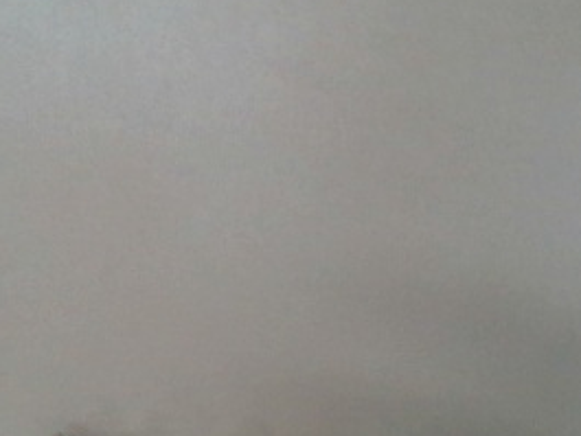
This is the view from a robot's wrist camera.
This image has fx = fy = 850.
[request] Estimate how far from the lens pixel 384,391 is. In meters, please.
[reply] 0.576
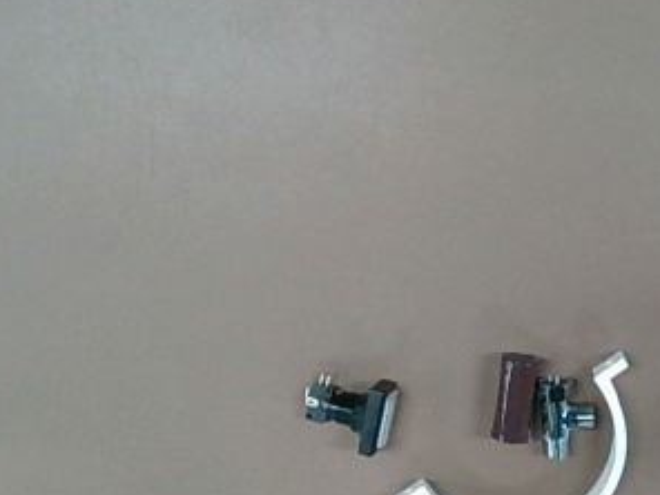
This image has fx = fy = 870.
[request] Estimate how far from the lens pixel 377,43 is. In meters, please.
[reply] 0.612
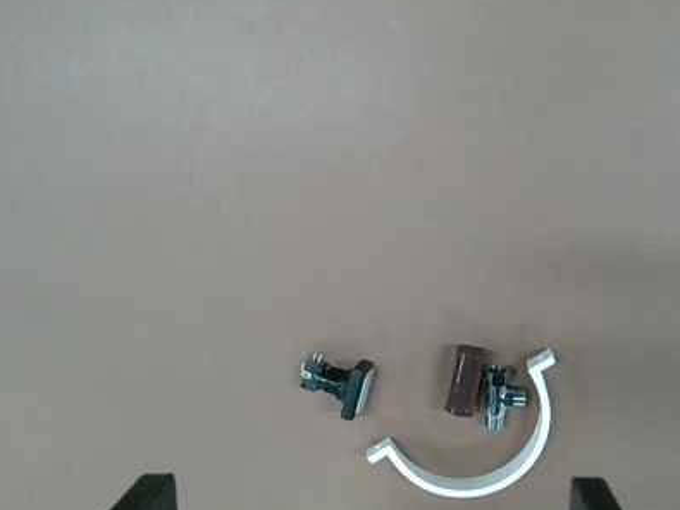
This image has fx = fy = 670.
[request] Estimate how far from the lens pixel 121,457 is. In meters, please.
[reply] 0.681
